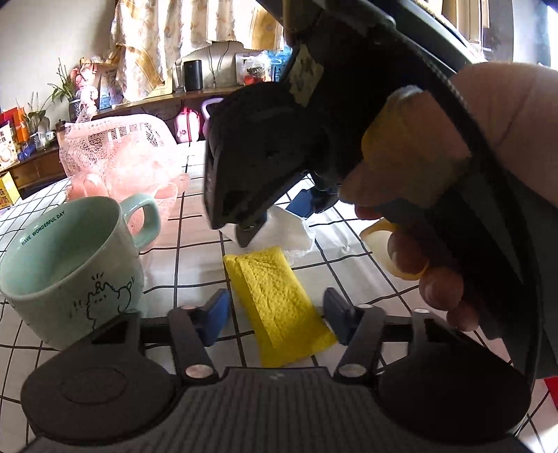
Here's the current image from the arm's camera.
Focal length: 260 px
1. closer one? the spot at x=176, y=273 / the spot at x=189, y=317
the spot at x=189, y=317
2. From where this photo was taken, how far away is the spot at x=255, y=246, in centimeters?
about 19.0 centimeters
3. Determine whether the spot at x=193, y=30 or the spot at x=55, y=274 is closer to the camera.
the spot at x=55, y=274
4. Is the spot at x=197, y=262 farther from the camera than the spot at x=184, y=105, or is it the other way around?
the spot at x=184, y=105
